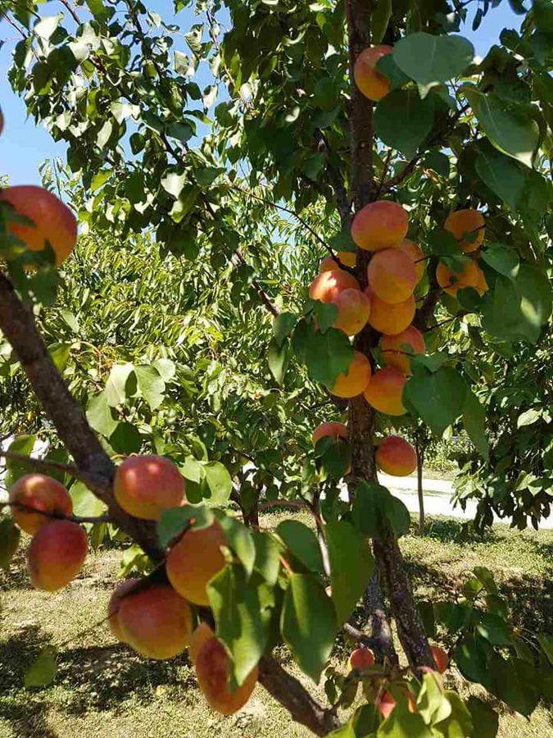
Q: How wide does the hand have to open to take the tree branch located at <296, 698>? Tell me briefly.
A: Maybe 2 cm.
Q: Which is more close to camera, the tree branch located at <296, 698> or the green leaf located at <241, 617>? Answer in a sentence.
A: I'd say the green leaf.
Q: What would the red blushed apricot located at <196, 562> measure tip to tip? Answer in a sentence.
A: I'd say 5 cm.
